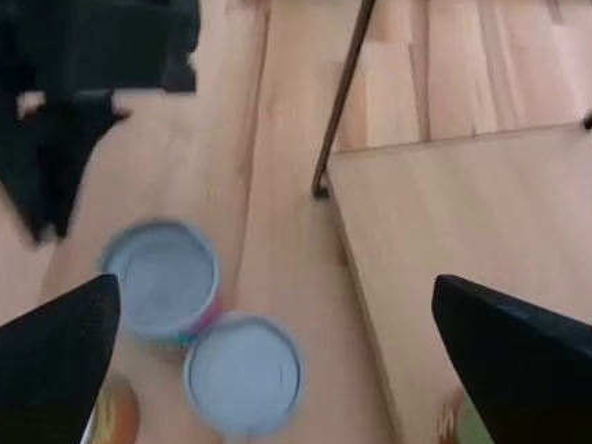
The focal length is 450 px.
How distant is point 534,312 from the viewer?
8.8cm

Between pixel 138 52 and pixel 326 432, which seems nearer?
pixel 138 52

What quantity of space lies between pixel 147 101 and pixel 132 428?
0.26 m

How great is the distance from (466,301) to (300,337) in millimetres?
216

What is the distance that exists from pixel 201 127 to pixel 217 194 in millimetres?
68

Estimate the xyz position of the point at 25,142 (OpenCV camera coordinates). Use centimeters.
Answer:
(-12.3, -3.6, 18.8)

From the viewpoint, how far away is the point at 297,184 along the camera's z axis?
35.7 centimetres

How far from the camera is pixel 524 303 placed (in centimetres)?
9.3

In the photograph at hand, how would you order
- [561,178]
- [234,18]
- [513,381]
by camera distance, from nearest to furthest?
1. [513,381]
2. [561,178]
3. [234,18]

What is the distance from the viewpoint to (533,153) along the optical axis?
340 millimetres

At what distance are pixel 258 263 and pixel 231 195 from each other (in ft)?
0.20

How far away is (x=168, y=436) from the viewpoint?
267mm

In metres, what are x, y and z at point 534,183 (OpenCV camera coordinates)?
(0.162, -0.027, 0.326)

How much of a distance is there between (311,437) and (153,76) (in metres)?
0.23

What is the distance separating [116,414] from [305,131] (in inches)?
10.23

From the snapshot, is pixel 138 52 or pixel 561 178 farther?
pixel 561 178

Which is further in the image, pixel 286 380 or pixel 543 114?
pixel 543 114

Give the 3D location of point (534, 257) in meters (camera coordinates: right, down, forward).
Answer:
(0.149, 0.022, 0.300)

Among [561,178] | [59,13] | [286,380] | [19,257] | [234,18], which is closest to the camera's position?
[59,13]

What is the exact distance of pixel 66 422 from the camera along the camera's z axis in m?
0.08

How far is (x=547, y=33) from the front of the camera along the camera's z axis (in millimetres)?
469

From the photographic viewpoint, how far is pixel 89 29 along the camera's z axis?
0.15 metres

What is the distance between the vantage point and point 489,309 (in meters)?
0.09
